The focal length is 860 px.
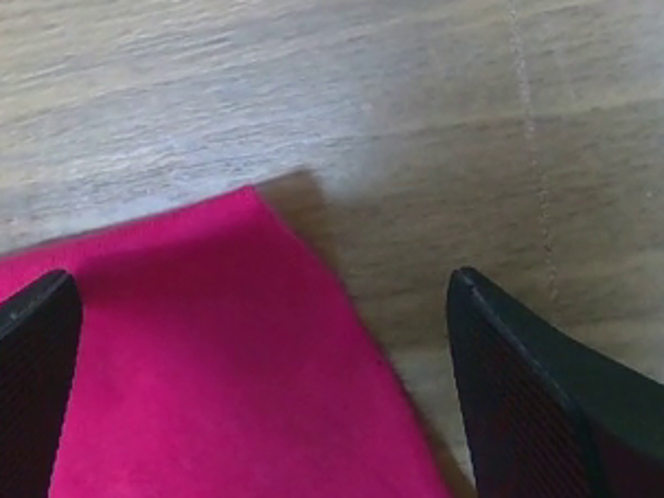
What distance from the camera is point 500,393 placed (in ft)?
0.374

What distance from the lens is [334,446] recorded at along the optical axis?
0.545ft

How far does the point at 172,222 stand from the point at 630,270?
0.273 ft

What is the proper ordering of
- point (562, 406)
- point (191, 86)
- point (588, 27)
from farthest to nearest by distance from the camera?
1. point (191, 86)
2. point (588, 27)
3. point (562, 406)

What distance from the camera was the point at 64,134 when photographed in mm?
172

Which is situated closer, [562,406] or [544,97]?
[562,406]

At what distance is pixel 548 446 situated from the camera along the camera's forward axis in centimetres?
9.3

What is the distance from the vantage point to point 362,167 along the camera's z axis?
0.156 meters

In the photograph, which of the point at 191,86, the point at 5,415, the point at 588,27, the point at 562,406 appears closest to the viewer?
the point at 562,406

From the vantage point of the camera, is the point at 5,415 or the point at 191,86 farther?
the point at 191,86

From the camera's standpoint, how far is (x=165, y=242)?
0.544 ft

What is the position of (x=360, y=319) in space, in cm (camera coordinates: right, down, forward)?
(0.5, 1.3, 16.2)

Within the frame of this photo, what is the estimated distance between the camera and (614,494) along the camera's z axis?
75mm

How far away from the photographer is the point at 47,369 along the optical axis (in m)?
0.129

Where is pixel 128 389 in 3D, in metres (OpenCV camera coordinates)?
(-0.041, 0.028, 0.175)

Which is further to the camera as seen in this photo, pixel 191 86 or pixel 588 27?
pixel 191 86

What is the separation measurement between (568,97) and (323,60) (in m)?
0.043

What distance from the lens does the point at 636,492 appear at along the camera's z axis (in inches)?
2.74

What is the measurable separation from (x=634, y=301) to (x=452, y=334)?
31 millimetres

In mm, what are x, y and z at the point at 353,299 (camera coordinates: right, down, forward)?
(4, 9, 161)

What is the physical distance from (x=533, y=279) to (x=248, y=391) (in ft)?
0.191

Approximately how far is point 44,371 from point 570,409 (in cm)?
7.7
